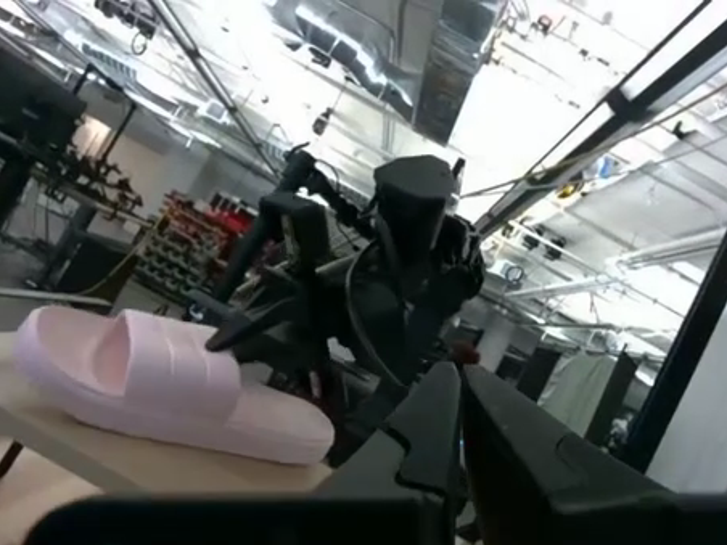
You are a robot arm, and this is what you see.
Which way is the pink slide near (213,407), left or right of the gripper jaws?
Pretty sure it's left.

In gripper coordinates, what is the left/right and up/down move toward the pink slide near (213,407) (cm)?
Shift 14.7 cm to the left and 13.8 cm down.

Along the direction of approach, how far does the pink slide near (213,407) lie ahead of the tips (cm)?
20.9 cm more.

